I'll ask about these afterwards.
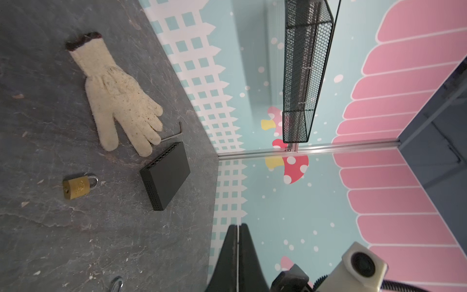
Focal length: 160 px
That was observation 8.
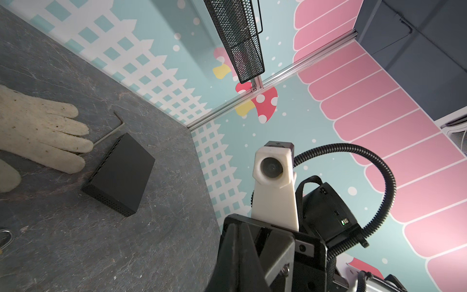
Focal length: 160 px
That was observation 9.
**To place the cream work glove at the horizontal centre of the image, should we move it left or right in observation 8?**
Right.

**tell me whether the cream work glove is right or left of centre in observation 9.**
Left.

